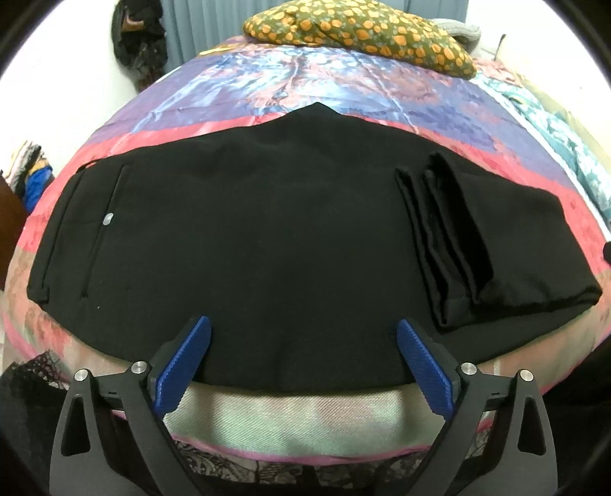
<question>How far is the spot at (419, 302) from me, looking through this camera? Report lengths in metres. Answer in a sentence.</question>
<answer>The spot at (419, 302) lies at roughly 0.124 metres from the camera.</answer>
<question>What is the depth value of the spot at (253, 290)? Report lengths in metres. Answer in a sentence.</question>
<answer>The spot at (253, 290) sits 0.128 metres from the camera.</answer>
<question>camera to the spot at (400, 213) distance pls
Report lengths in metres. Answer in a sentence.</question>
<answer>From the viewpoint of this photo, the spot at (400, 213) is 0.157 metres away.</answer>
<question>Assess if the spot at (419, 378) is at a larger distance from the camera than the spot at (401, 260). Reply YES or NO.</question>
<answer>NO.</answer>
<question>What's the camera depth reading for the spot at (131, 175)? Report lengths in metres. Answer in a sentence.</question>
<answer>By my estimate, the spot at (131, 175) is 0.169 metres from the camera.</answer>
